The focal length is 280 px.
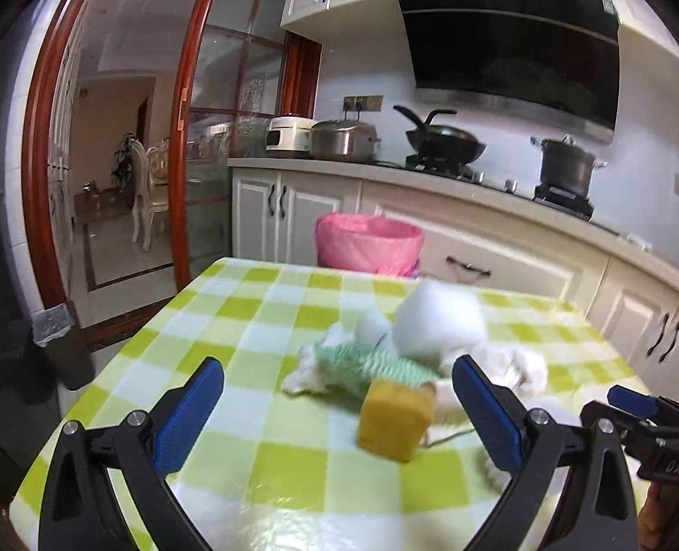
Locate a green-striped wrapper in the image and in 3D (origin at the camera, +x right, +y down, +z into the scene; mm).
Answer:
[366, 366], at (20, 69, 203)

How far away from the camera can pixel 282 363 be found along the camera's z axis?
0.28m

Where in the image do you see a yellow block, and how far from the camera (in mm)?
(395,419), 168 mm

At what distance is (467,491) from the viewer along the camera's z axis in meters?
0.15

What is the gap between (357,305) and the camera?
1.370ft

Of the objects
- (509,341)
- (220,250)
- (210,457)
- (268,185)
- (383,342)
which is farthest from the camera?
(220,250)

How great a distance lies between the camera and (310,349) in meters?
0.25

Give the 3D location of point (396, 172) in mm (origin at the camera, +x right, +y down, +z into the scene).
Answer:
(156, -283, 711)

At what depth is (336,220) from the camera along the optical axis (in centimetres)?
68.5

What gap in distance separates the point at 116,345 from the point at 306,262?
3.454 ft

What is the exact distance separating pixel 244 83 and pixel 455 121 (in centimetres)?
115.0

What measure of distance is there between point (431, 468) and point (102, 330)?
1600mm

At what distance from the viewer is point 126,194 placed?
1.97 metres

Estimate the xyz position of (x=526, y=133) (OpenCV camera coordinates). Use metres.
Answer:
(0.806, -0.620, 0.874)

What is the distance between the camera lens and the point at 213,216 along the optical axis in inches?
56.12

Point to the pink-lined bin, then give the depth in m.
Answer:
[368,247], 0.525 m

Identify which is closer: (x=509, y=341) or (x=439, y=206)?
(x=509, y=341)

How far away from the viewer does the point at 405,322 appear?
0.802ft

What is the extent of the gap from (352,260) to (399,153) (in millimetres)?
989

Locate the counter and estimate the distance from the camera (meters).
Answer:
[249, 318], 0.353 meters

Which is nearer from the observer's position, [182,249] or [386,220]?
[386,220]
